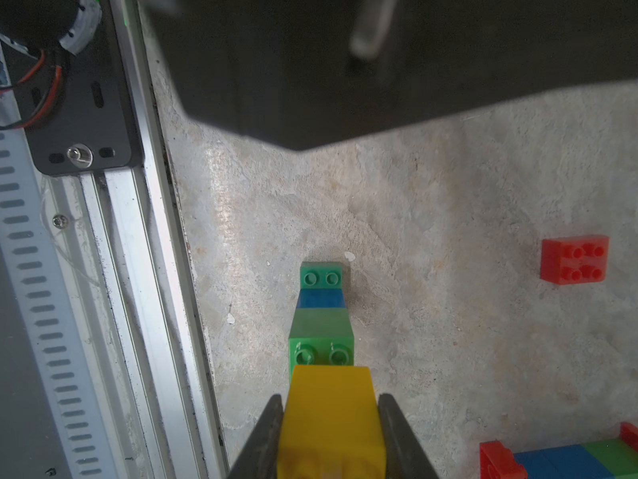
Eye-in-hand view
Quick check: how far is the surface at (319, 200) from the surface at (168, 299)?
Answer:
5.7 inches
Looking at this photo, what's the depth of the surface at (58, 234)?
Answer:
8.5 inches
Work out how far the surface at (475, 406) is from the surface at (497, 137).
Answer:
8.5 inches
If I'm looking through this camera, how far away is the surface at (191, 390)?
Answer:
9.4 inches
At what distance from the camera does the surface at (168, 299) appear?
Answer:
8.9 inches
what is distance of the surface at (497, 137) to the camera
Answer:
8.0 inches
